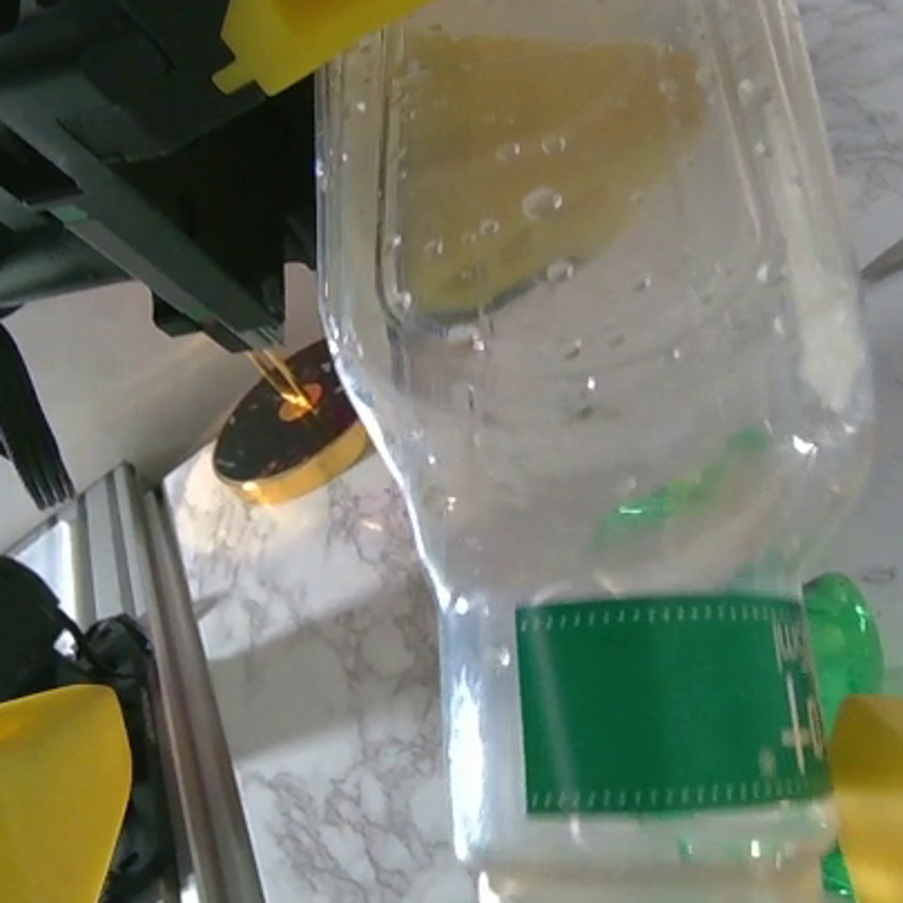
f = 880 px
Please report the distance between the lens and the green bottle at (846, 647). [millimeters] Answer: 273
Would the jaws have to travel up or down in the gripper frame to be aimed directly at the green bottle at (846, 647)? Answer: down
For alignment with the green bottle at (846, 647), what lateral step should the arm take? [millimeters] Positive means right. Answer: 115
